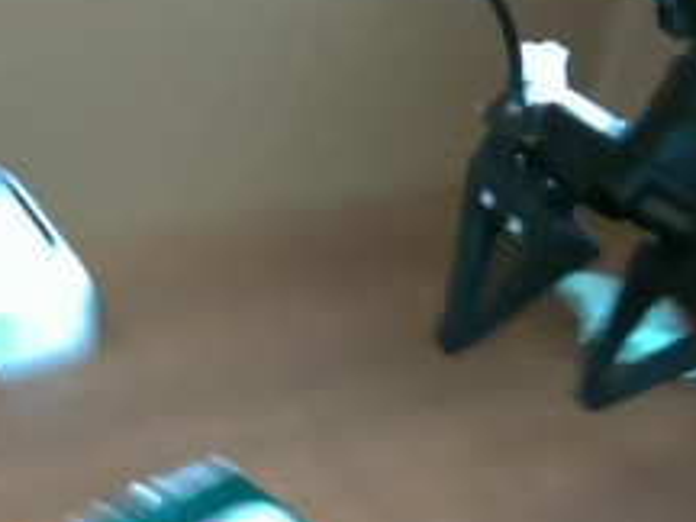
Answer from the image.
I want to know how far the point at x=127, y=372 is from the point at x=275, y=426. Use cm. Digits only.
10.5
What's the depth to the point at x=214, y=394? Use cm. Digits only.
67.5
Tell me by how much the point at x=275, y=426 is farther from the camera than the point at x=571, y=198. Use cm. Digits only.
25.9
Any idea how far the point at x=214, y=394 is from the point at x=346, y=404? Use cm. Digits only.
8.7
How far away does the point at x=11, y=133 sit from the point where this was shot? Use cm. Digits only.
73.8
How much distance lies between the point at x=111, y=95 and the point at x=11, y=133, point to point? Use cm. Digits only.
8.5
